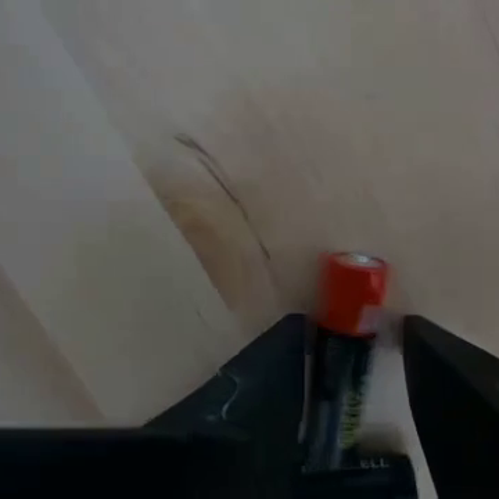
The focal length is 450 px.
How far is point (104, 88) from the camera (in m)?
0.10
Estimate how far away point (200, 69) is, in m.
0.09
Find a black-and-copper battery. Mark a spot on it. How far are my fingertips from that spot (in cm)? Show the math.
Where the fingertips would meet: pixel (352, 329), depth ≈ 10.9 cm
Black-and-copper battery: pixel (354, 270), depth ≈ 9.7 cm
Ahead = object depth − fingertip depth = 9.7 − 10.9 = -1.2 cm
Right of the fingertips ≈ -0.1 cm
Down from the fingertips ≈ -1.5 cm
Total distance = √(ahead² + right² + down²) = √((-1.2)² + (-0.1)² + (-1.5)²) = 1.9 cm
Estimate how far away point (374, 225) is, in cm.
10.2
